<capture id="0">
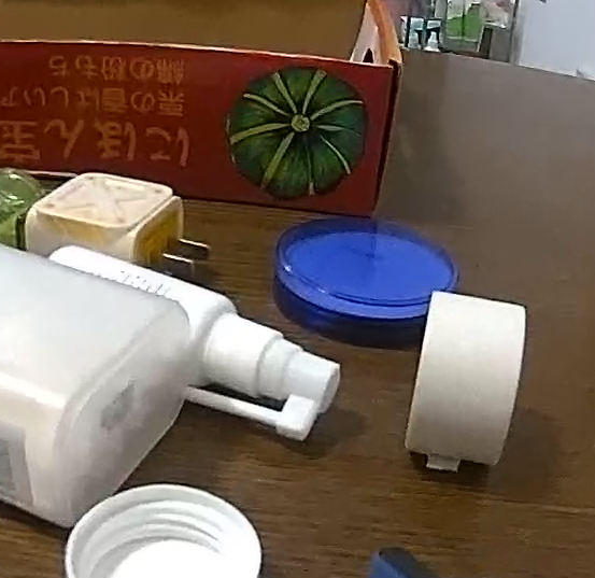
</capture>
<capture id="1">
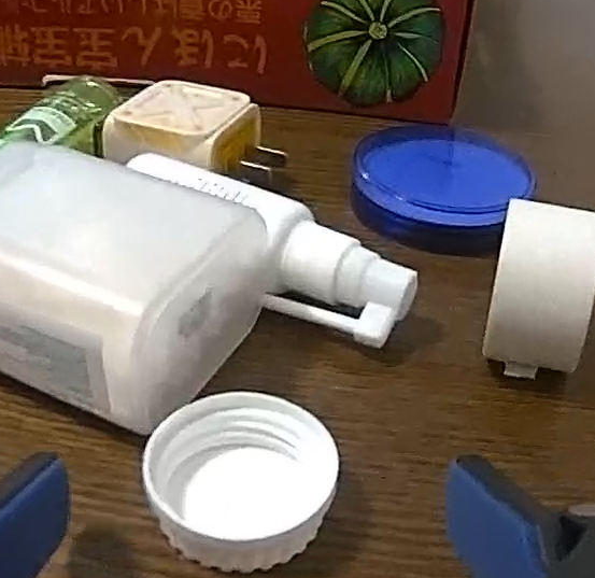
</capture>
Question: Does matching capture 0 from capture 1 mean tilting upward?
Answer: yes

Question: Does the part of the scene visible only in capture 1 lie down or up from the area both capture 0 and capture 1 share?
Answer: down

